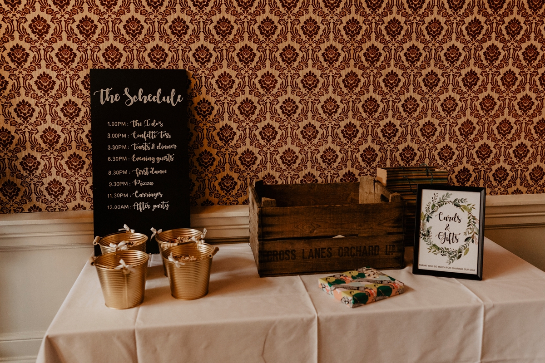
camera to the gold metal bucket at (122, 278) distance pls
Report lengths in m. Tell me briefly.
That's 1.67m.
Measure the width of the wooden slat at (330, 255) from the image. Report lengths in m. Tell me briefly.
I'd estimate 0.11m.
What's the actual width across the black picture frame at (448, 237) in m? Tell me briefly.
Looks like 0.22m.
Is the breadth of the gold metal bucket at (122, 278) smaller than 0.3m?
Yes
